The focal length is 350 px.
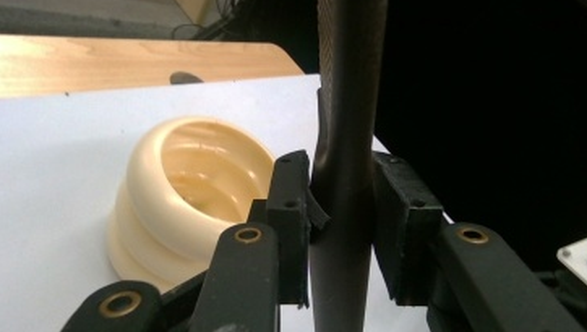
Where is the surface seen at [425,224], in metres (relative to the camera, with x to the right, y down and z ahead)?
(0.029, 0.013, 0.075)

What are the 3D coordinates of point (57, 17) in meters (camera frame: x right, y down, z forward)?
(-0.875, -0.554, 1.326)

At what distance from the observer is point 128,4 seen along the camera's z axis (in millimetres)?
1614

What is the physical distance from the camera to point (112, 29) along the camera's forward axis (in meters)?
1.442

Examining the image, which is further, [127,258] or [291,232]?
[127,258]

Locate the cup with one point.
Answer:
[188,195]

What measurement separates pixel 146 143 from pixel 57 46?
0.830 feet

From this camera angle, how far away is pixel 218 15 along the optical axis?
1839 millimetres

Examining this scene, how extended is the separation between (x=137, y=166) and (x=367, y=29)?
6.37 inches

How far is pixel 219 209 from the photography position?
26.2 centimetres

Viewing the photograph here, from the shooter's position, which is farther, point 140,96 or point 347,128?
point 140,96

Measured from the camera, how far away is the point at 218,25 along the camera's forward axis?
57.04 inches

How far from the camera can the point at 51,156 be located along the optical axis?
26.8cm

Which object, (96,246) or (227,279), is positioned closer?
(227,279)

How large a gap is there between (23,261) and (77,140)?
109mm

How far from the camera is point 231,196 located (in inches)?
10.48

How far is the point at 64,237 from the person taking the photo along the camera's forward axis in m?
0.236

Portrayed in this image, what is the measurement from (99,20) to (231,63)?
1230 mm
